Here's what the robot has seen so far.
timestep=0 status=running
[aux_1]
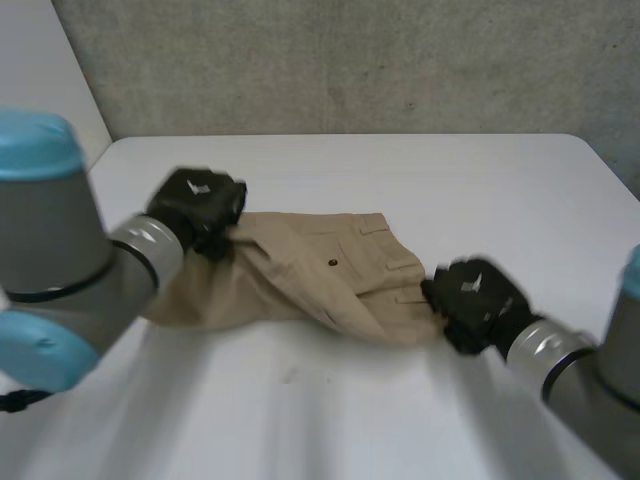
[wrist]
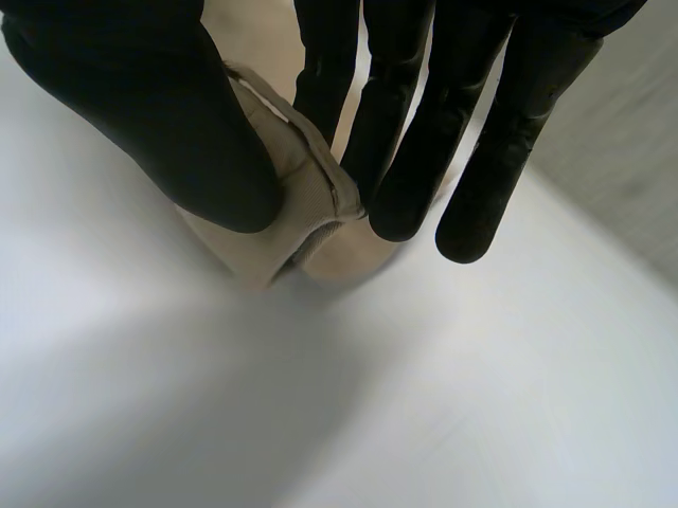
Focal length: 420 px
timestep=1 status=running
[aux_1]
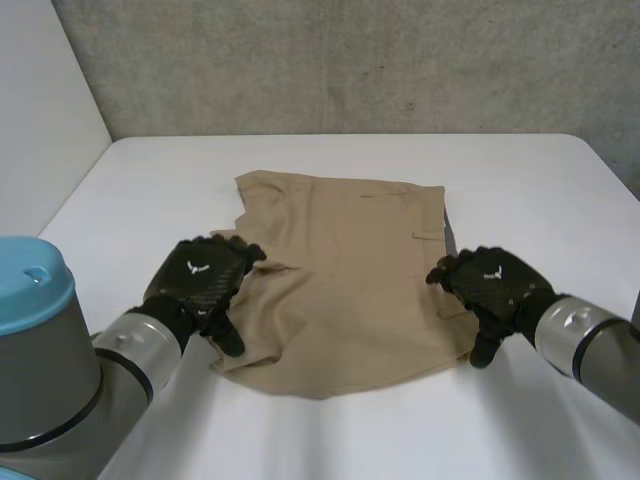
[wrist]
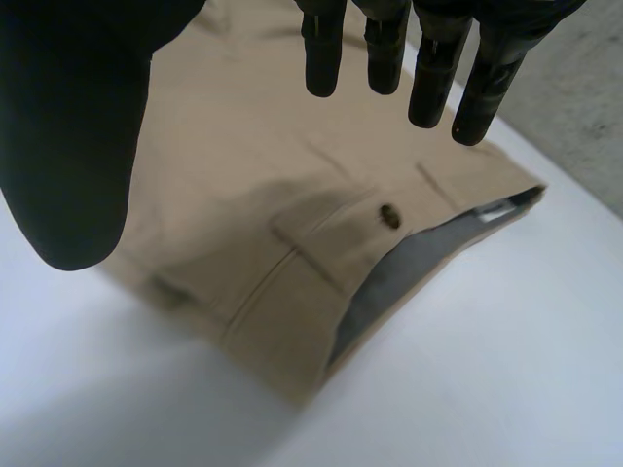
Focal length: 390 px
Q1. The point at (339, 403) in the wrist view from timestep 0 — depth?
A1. ~278 mm

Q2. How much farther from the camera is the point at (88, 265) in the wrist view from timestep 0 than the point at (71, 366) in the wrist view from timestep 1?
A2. 43 mm

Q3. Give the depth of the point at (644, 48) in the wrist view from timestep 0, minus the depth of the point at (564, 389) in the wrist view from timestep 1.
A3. 223 mm

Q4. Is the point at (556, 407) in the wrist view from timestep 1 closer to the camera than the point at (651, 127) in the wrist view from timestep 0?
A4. yes

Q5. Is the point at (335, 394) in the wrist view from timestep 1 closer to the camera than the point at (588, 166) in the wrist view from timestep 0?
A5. yes

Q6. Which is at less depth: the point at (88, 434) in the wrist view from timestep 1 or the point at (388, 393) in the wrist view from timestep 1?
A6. the point at (88, 434) in the wrist view from timestep 1

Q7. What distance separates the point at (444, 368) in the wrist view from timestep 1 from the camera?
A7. ~306 mm

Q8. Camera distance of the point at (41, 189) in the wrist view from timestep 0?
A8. ~295 mm

